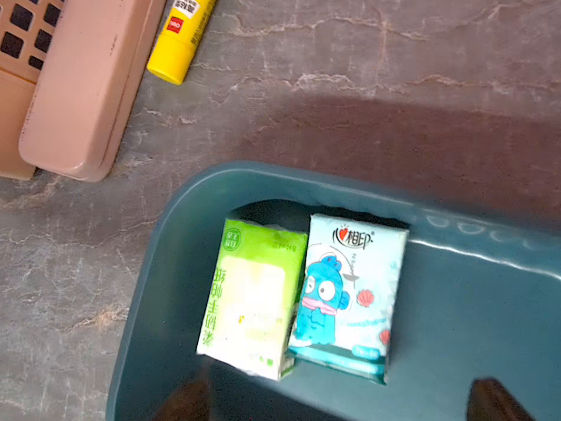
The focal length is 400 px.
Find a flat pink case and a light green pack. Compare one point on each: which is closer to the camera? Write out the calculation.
Flat pink case: at (90, 63), depth ≈ 29.0 cm
Light green pack: at (254, 298), depth ≈ 21.7 cm
Depths: 21.7 < 29.0
Closer: light green pack
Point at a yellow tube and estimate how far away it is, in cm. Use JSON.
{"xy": [188, 12], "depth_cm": 28.4}
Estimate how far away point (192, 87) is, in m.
0.30
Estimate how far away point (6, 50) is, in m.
0.29
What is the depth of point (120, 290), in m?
0.28
